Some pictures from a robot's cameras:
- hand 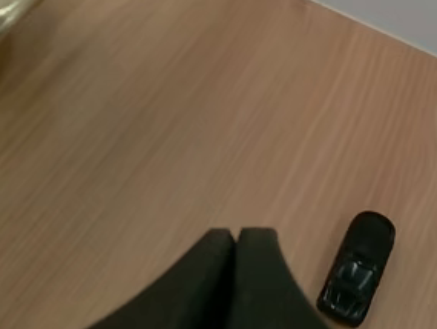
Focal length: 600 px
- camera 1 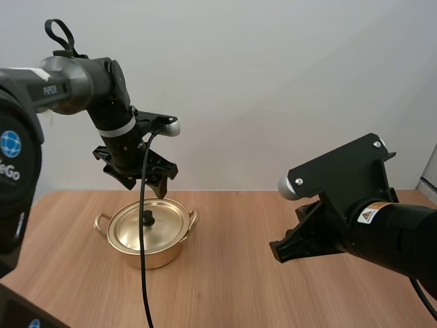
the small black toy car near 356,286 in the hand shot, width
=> about 2.8 cm
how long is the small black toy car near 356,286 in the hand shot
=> about 6.5 cm
